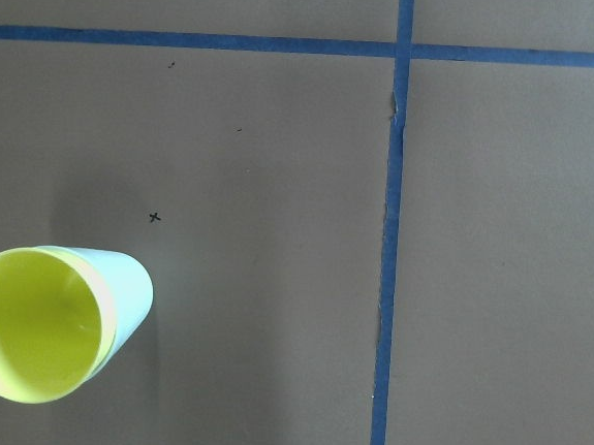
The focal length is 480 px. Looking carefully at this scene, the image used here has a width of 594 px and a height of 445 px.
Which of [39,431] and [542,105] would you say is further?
[39,431]

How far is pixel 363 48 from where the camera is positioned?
32.7 centimetres

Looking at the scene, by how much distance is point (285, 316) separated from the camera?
33.5cm

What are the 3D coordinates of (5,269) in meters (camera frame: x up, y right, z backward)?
(-0.026, -0.157, -0.260)

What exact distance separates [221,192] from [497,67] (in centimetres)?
20.8

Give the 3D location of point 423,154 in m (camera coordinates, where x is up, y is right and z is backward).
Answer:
(0.047, 0.087, -0.328)

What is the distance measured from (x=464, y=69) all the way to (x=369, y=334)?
0.637 feet

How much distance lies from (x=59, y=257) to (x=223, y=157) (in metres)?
0.127

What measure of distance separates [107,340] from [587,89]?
0.342 meters

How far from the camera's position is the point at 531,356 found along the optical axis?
32.9 centimetres

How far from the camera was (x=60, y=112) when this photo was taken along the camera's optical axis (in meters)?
0.338

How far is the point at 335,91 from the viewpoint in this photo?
32.9 centimetres

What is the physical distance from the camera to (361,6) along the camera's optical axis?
32.7cm

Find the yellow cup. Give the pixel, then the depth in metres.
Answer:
(39, 323), 0.299 metres

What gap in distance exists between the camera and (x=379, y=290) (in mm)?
332

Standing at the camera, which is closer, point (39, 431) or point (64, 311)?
point (64, 311)

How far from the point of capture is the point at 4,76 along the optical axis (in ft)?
1.112
